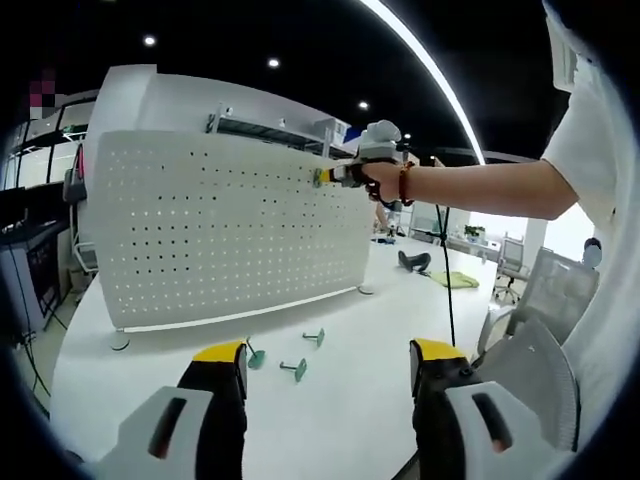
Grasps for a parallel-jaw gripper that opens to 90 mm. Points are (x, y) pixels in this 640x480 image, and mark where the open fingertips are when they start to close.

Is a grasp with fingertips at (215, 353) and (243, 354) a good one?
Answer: No

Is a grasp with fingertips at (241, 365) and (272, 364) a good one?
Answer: No

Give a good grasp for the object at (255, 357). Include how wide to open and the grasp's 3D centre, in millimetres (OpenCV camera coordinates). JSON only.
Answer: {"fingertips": [[241, 353], [270, 353]], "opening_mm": 51, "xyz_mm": [-118, 187, 317]}

